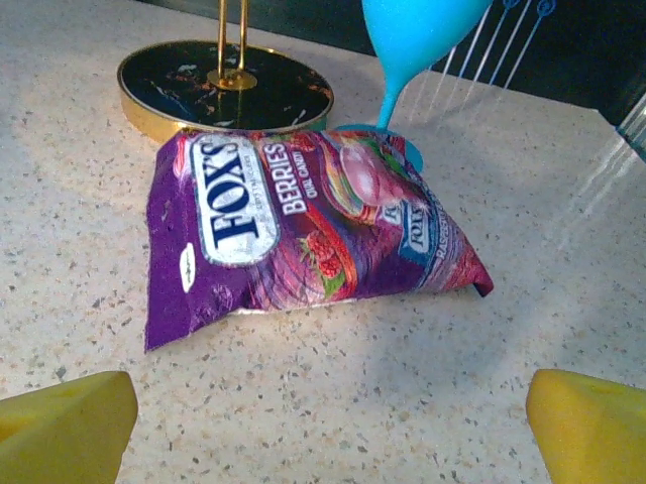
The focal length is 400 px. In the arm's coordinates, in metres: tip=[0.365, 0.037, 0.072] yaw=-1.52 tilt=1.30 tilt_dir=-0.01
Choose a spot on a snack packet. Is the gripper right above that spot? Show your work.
Snack packet: at (267, 222)
Where the gripper would land: (294, 477)
Offset right in the picture: about -0.021 m
Offset up in the picture: about 0.092 m
Picture right, in the arm's axes = (cos(yaw), sin(yaw)) = (cos(-1.52), sin(-1.52)) = (0.051, -0.999)
Picture up, in the arm's axes = (-sin(yaw), cos(yaw)) = (0.999, 0.051)
Move = offset right * picture right + offset up * picture up = -0.021 * (0.051, -0.999) + 0.092 * (0.999, 0.051) = (0.091, 0.026) m
Target = tip + move = (0.365, 0.037) + (0.091, 0.026) = (0.456, 0.063) m
Distance to move = sqrt(0.091^2 + 0.026^2) = 0.095 m
Lined up (within 0.02 m)? 0.095 >= 0.02, so no
